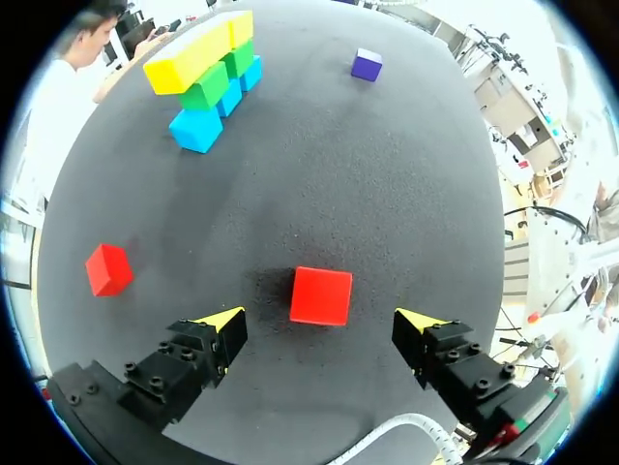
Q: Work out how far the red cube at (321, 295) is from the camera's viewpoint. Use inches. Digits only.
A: 4.0
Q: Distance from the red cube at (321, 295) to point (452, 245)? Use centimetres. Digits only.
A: 13.2
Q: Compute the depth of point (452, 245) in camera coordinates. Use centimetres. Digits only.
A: 15.6
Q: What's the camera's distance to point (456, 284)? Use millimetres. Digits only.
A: 149
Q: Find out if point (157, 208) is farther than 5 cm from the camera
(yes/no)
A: Yes.
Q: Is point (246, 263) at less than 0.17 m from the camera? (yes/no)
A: Yes.
